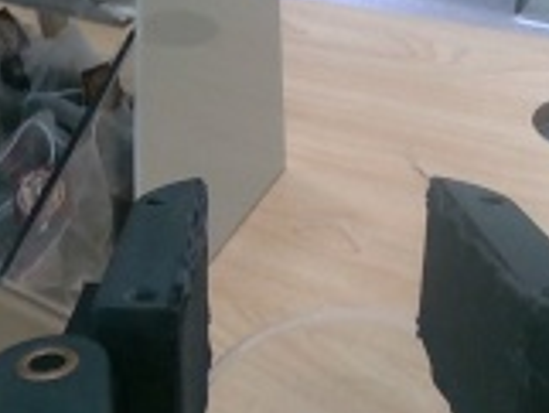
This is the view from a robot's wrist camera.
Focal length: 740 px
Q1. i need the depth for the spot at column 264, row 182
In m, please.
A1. Roughly 0.351 meters.

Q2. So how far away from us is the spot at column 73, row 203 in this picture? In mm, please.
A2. I'd say 236 millimeters.

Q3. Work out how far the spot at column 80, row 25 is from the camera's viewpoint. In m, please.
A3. 0.286 meters or so.

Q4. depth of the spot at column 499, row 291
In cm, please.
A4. About 8.6 centimeters from the camera.

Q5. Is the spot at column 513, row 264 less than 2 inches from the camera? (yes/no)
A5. no

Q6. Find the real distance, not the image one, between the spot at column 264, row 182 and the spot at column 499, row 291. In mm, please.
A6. Just about 267 millimeters.

